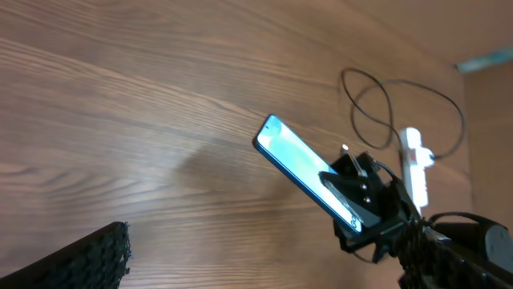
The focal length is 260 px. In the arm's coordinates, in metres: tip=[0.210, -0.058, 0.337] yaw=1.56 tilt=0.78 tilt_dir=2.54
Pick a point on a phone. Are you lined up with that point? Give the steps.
Phone: at (278, 144)
Spot straight below the gripper: (143, 199)
Gap right in the image ≈ 0.108 m
Gap up in the image ≈ 0.066 m
Image right, in the arm's axes = (cos(yaw), sin(yaw)) = (cos(1.56), sin(1.56)) = (0.011, 1.000)
Image up, in the arm's axes = (-sin(yaw), cos(yaw)) = (-1.000, 0.011)
Move = gap right · image right + gap up · image up = 0.108 · (0.011, 1.000) + 0.066 · (-1.000, 0.011) = (-0.065, 0.109) m
Goal = tip + move = (0.210, -0.058) + (-0.065, 0.109) = (0.145, 0.051) m
Length of the move = √((-0.065)² + 0.109²) = 0.127 m
Lined up (within 0.02 m)? 0.127 ≥ 0.02, so no
